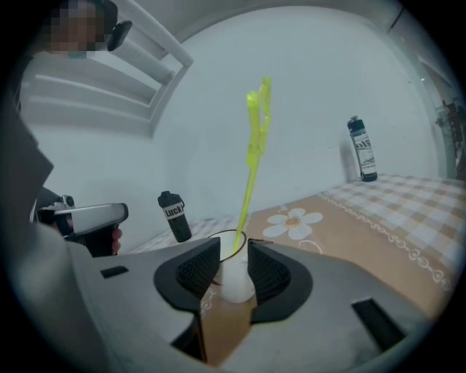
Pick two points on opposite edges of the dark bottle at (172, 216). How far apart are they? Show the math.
Actual size ≈ 7.8 cm
Edge pixels: (166, 220), (184, 211)
Apparent size = √((184 − 166)² + (220 − 211)²) = 20 px
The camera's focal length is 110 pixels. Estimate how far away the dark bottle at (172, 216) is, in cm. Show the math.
Depth = focal length × actual size ÷ apparent size = 110 × 7.8 ÷ 20 = 42.9 cm
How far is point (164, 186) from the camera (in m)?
0.709
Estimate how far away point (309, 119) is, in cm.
40.0
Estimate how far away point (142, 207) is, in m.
0.558
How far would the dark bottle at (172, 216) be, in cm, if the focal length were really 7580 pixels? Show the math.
Depth = focal length × actual size ÷ apparent size = 7580 × 7.8 ÷ 20 = 2956.2 cm
